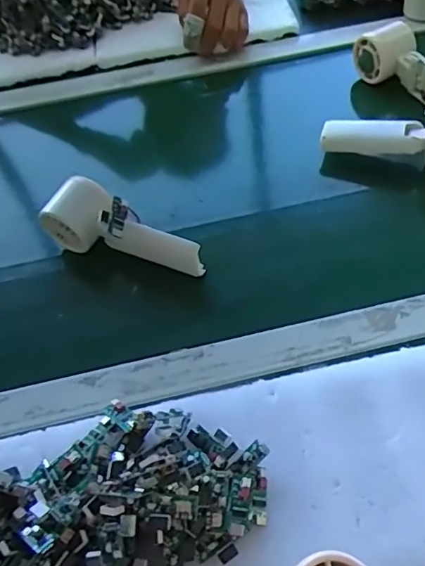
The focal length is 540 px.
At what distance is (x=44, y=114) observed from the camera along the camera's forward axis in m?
1.044

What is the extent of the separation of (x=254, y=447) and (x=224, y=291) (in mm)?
185

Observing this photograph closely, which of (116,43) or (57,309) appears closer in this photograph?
(57,309)

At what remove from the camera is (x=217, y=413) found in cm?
39.3

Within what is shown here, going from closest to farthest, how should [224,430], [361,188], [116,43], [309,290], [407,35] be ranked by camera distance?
[224,430] → [309,290] → [361,188] → [407,35] → [116,43]

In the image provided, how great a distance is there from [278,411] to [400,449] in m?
0.091

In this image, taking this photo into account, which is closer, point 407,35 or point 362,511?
point 362,511

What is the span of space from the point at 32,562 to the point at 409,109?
63.4 cm

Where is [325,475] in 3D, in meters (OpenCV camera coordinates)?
(0.078, 0.133, 0.356)

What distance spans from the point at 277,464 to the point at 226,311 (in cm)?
18.1

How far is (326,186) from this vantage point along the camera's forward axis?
1.883 feet

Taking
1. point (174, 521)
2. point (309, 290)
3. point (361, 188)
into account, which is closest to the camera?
point (174, 521)

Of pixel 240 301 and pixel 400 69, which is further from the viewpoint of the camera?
pixel 400 69

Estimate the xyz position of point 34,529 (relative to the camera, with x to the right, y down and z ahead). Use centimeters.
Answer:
(-10.7, 15.1, 32.8)

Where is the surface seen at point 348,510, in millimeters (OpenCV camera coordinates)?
(91, 152, 340)

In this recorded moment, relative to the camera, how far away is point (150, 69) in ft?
2.426

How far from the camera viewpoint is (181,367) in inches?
17.98

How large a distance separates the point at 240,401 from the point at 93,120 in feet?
2.697

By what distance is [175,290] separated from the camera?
0.563 m

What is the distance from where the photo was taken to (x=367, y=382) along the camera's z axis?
39.6 cm

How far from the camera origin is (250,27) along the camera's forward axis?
728 millimetres

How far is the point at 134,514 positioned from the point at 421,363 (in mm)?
235

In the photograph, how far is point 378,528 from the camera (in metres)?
0.331
